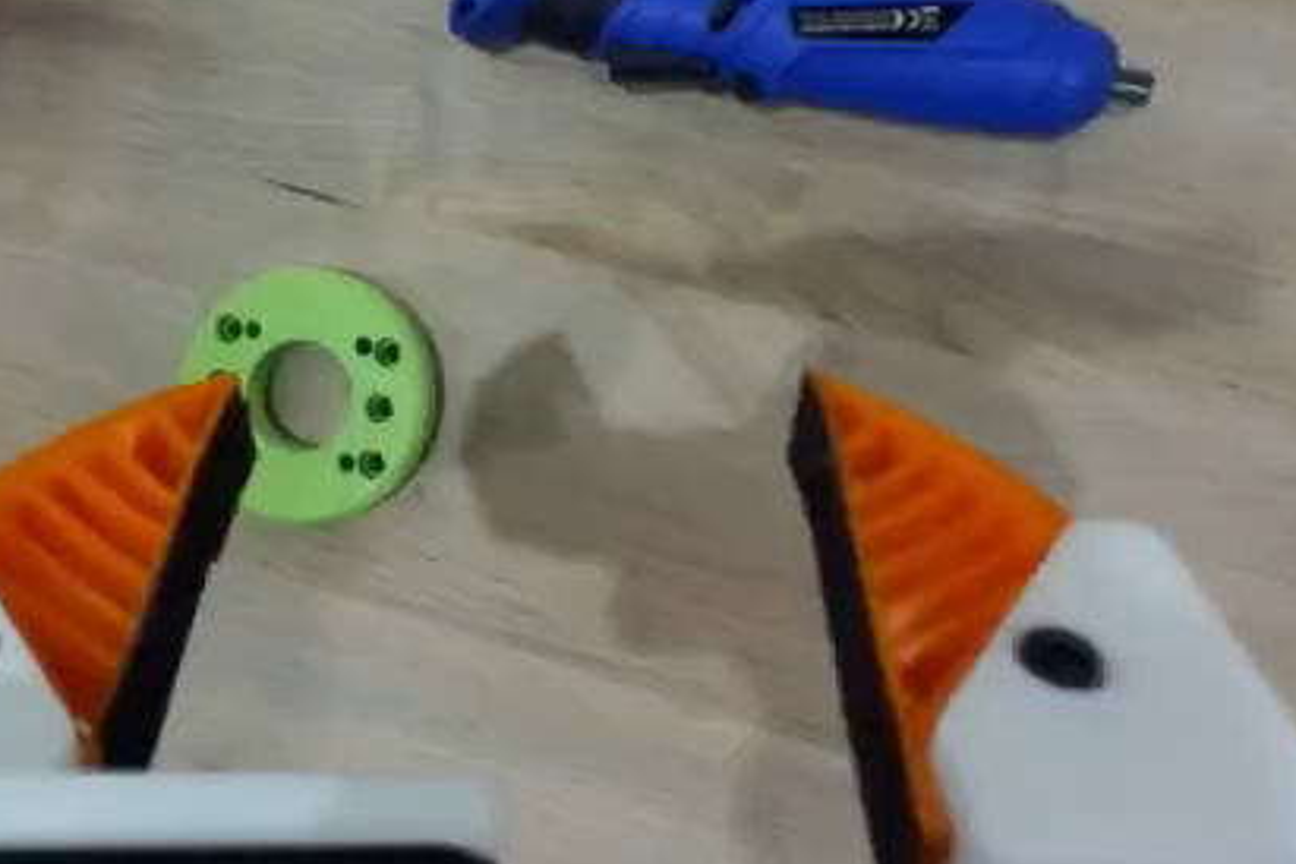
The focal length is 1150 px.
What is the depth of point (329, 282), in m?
0.398
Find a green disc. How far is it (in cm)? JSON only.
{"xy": [326, 310], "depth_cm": 39.7}
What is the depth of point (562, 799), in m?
0.400
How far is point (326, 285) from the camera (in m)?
0.398
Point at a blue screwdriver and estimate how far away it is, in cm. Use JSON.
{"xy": [704, 11], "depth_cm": 33.5}
